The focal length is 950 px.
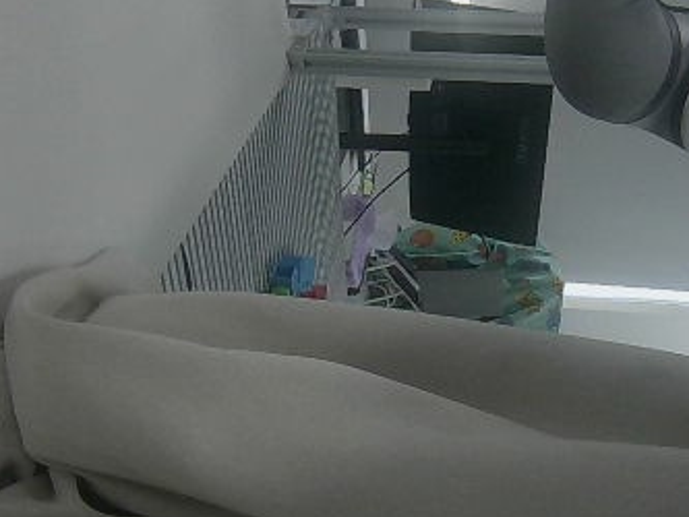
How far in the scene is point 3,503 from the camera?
0.62 m

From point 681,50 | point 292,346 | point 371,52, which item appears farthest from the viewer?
point 371,52

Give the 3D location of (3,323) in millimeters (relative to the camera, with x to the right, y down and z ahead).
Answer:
(-234, 46, 676)

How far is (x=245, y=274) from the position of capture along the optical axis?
4.095 ft

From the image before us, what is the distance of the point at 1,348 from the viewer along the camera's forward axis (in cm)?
64.2

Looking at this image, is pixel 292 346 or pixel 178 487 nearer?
pixel 178 487

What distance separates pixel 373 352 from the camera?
2.188 ft

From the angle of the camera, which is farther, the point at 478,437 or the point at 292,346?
the point at 292,346

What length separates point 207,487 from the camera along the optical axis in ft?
1.93

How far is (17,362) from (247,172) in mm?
648

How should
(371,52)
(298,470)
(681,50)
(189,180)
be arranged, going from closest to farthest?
(298,470) → (681,50) → (189,180) → (371,52)

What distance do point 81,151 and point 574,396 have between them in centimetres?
42.9

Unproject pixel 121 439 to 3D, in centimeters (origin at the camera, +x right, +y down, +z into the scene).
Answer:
(-13.6, 11.1, 58.6)

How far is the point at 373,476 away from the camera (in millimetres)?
581

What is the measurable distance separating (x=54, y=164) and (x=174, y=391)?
0.25 meters

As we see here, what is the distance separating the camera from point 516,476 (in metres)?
0.58

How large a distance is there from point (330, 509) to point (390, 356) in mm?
128

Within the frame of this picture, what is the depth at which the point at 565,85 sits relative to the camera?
88.1 cm

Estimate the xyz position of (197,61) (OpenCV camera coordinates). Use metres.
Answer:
(-0.153, -0.206, 1.039)

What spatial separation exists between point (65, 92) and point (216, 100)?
1.182ft

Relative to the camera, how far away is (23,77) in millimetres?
696

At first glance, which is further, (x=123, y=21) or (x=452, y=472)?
(x=123, y=21)

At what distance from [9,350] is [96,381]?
0.225 feet
